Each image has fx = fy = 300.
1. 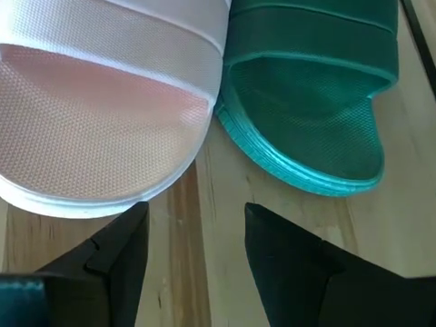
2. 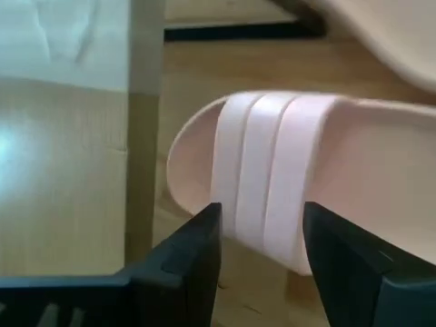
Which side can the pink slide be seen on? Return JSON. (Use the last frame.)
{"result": "right"}
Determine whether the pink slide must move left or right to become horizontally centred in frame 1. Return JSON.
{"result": "right"}
